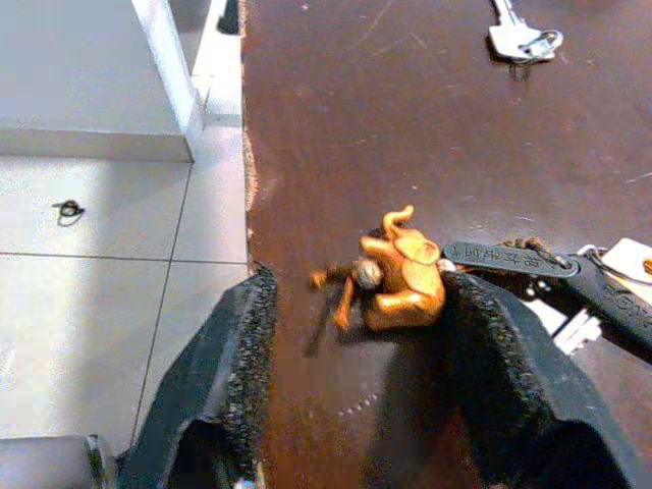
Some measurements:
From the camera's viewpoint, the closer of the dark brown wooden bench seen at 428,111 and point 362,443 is point 362,443.
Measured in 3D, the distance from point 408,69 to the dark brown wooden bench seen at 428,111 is 2cm.
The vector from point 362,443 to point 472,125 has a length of 11cm.
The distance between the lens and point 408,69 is 15cm.
